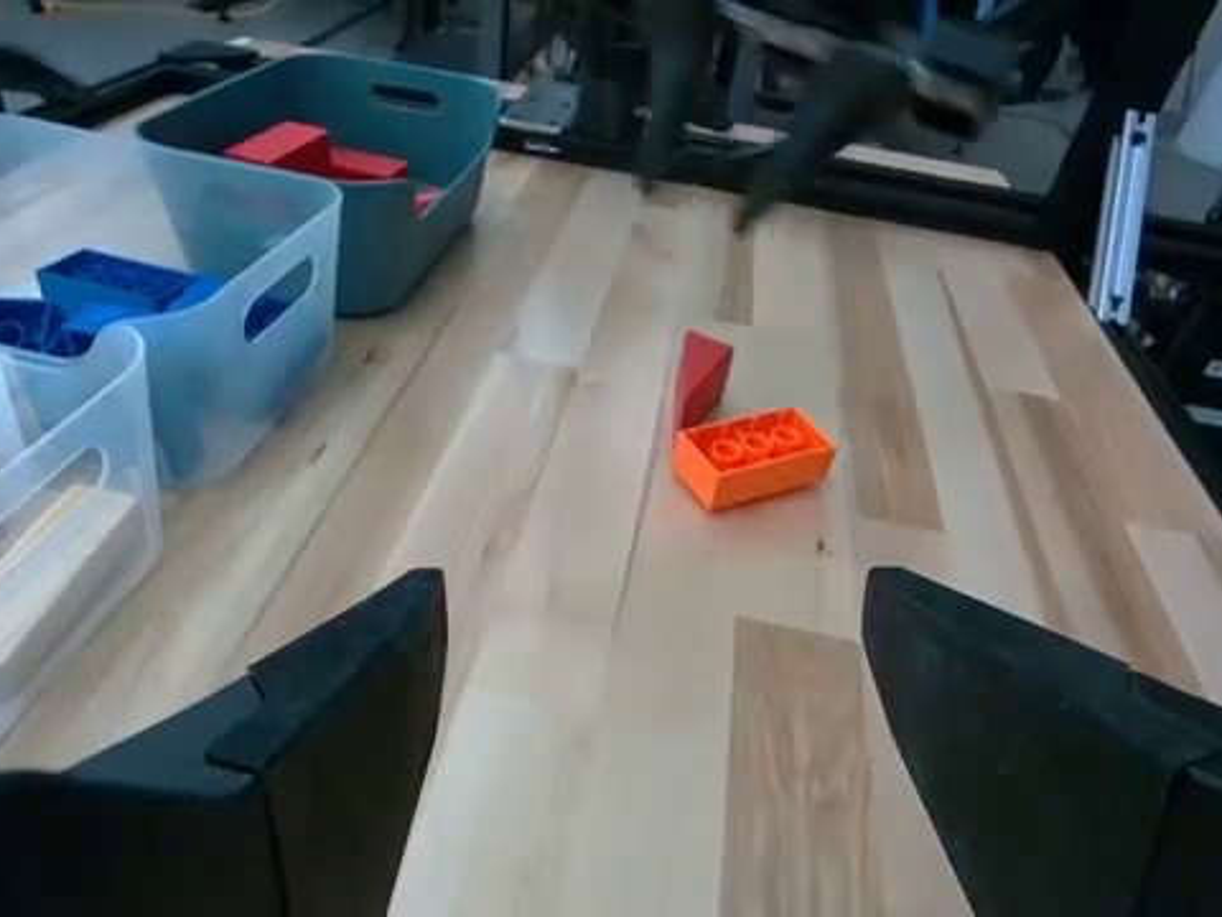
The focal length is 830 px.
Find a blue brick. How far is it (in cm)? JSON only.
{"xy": [92, 278], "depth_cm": 39.1}
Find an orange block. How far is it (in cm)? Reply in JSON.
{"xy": [754, 457], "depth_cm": 35.5}
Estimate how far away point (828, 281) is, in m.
0.555
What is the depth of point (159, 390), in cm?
28.8
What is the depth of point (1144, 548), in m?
0.370
